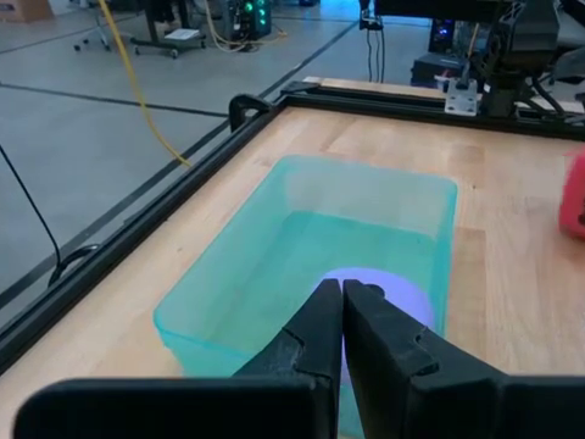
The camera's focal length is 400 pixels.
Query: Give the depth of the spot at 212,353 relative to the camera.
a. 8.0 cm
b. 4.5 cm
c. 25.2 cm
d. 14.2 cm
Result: c. 25.2 cm
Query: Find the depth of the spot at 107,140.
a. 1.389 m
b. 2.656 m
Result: b. 2.656 m
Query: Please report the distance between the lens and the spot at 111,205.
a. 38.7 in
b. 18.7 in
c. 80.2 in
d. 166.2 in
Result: c. 80.2 in
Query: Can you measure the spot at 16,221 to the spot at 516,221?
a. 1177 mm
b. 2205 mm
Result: b. 2205 mm
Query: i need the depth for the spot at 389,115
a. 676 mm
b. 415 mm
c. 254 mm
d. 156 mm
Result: a. 676 mm
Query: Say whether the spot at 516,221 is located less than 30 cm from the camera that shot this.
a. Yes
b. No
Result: b. No
